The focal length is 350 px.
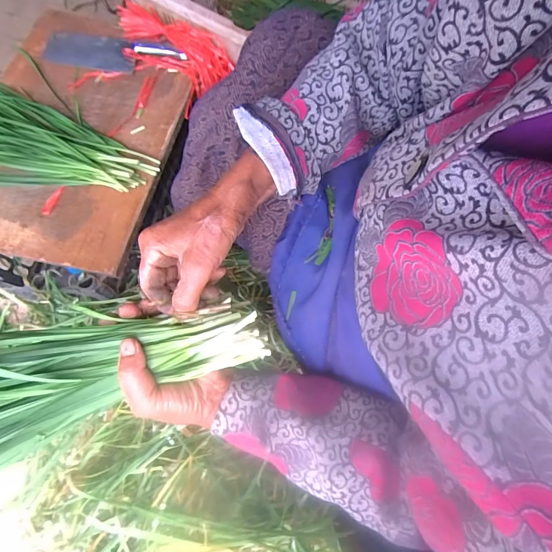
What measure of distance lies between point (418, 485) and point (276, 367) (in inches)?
13.94

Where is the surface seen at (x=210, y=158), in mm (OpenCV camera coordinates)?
(-81, -150, 440)

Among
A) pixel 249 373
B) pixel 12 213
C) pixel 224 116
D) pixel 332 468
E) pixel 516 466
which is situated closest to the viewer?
pixel 516 466

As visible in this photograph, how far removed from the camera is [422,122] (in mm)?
252

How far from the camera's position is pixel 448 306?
198 millimetres

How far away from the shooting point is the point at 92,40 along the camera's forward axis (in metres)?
0.697

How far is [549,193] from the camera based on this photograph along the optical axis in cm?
13.3

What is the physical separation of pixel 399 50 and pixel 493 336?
24.9cm

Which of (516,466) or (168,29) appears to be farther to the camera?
(168,29)

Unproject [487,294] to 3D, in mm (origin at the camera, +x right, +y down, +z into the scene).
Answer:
(112, 10, 174)

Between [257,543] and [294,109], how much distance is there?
0.540 m

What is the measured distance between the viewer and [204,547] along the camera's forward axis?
0.477 meters

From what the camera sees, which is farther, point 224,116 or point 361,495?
point 224,116

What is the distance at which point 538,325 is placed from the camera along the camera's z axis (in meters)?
0.151

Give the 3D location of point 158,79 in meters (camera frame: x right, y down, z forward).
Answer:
(-0.228, -0.389, 0.687)

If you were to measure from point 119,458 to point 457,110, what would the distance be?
26.76 inches

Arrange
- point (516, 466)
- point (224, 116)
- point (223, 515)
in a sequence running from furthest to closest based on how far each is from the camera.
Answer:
1. point (223, 515)
2. point (224, 116)
3. point (516, 466)

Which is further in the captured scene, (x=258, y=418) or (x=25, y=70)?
(x=25, y=70)

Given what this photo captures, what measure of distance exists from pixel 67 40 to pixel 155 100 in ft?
0.758

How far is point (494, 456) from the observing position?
0.525ft

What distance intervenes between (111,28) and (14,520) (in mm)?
1016

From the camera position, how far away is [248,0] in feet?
3.153

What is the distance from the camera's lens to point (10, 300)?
0.868 metres
